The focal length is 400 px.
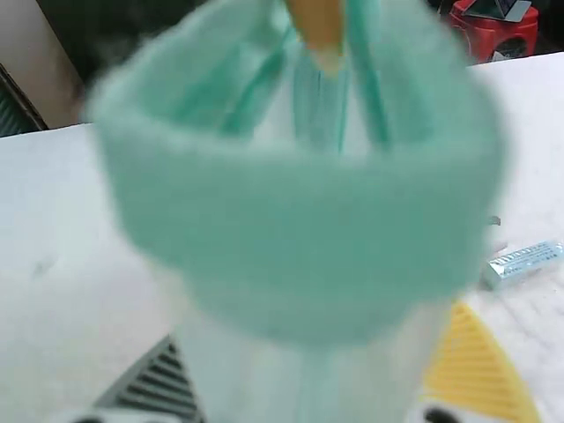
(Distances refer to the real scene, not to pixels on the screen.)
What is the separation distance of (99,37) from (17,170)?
93.0 centimetres

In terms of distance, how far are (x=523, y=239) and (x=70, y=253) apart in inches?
13.84

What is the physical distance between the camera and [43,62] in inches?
39.14

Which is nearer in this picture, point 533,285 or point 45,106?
point 533,285

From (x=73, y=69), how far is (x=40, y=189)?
38.20 inches

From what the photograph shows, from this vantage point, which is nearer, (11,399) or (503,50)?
(11,399)

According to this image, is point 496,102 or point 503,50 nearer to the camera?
point 496,102

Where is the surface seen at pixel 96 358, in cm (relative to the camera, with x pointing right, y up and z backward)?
(-11.7, -9.3, -25.3)

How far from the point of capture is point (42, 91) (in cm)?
94.4

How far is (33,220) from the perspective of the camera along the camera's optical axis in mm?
352

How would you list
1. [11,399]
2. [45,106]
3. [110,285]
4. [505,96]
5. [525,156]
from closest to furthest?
[11,399] → [110,285] → [525,156] → [505,96] → [45,106]

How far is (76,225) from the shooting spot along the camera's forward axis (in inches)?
13.53

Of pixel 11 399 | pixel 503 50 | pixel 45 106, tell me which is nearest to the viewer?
pixel 11 399

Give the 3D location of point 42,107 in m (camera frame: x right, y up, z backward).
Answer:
(-0.551, 0.238, -0.921)

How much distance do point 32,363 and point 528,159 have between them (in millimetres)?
427

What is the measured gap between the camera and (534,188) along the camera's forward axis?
339mm

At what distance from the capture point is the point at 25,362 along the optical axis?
0.833 feet

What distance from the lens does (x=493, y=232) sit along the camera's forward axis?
30.6 cm

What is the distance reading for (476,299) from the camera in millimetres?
264

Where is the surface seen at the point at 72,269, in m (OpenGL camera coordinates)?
(-0.161, -0.045, -0.309)

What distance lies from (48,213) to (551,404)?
39.6 centimetres

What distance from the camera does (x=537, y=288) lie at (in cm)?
26.8

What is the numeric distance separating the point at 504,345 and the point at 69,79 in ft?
4.057
